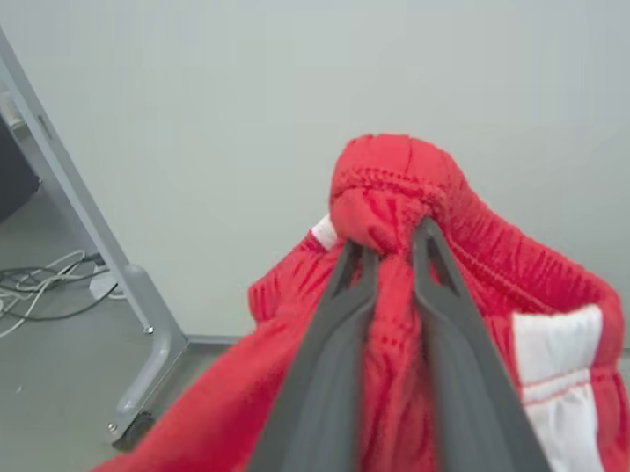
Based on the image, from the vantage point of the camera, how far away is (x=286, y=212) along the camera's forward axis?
2.023ft

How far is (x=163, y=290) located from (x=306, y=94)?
478 millimetres

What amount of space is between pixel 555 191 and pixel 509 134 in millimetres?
92

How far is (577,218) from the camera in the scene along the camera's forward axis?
46.8cm

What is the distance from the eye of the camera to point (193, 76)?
0.541 m

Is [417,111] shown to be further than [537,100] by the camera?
Yes

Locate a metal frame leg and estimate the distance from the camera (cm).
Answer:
(142, 294), 83.4 cm

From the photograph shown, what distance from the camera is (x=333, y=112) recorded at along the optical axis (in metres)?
0.503

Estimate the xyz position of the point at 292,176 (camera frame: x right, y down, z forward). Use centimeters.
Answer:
(-2.8, -7.9, 57.8)

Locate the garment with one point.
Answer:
[391,178]

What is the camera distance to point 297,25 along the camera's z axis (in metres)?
0.458

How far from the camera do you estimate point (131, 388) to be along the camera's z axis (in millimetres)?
837

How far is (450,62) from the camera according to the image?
16.59 inches

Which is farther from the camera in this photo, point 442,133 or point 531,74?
point 442,133

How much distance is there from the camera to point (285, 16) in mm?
458

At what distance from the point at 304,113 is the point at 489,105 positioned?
0.217m

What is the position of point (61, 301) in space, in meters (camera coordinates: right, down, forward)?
(-0.615, 0.159, 1.215)

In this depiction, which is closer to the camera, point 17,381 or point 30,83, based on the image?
point 30,83

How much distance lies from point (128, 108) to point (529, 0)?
0.504 meters
